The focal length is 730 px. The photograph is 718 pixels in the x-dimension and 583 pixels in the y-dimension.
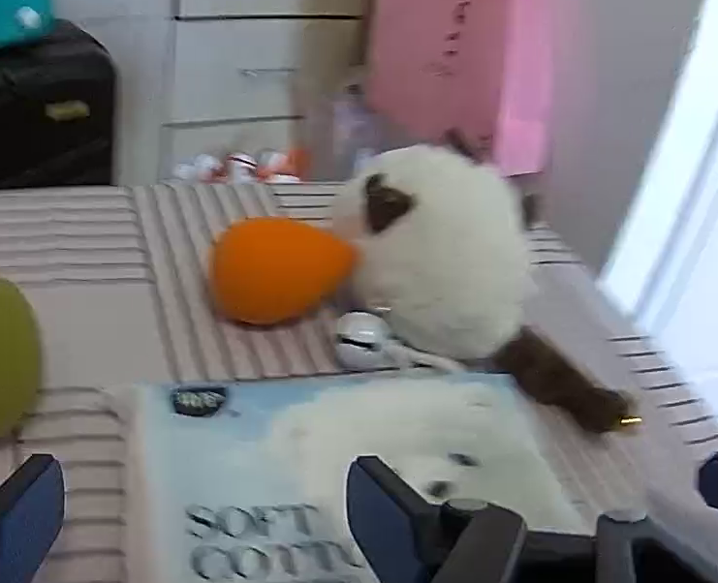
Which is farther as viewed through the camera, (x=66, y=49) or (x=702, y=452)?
(x=66, y=49)

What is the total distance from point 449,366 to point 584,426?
0.057 metres

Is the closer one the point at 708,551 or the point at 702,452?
the point at 708,551

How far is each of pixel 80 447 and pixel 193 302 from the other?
3.25 inches

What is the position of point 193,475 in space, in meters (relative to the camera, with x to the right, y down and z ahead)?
(-0.042, 0.048, 0.179)

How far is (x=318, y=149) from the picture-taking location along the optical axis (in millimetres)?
1197

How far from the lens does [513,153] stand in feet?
2.725

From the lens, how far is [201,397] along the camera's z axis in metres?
0.201

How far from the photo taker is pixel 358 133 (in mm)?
1141

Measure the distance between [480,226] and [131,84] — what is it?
910 millimetres

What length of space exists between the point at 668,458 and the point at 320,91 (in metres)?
1.032

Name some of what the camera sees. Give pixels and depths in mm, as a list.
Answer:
- white fluffy plush (448, 255): 247 mm
- striped table (0, 228): 275 mm
- orange egg-shaped sponge (273, 279): 250 mm
- pink paper bag (468, 45): 839 mm

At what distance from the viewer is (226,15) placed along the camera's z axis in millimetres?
1037

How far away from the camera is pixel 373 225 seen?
25.3cm

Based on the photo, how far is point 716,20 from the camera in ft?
2.057

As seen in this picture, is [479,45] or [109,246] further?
[479,45]

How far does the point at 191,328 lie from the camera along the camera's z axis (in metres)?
0.256

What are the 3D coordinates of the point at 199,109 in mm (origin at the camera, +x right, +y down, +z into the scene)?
(-249, -293, 1114)
